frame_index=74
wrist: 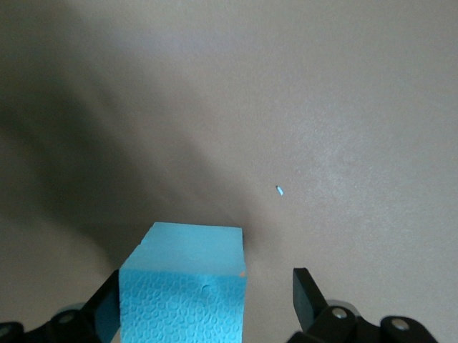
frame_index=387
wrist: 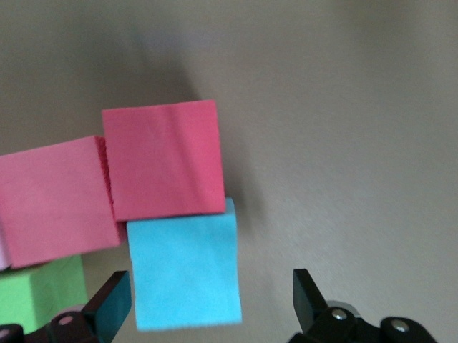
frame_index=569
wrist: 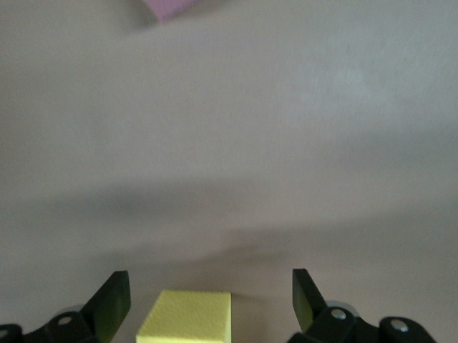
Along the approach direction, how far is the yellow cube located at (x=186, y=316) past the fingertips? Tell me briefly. Still 1.2 inches.
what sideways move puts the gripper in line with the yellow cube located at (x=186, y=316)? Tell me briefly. Looks like 0.8 inches left.
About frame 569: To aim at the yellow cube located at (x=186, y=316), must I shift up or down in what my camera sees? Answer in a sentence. Nudge it down.
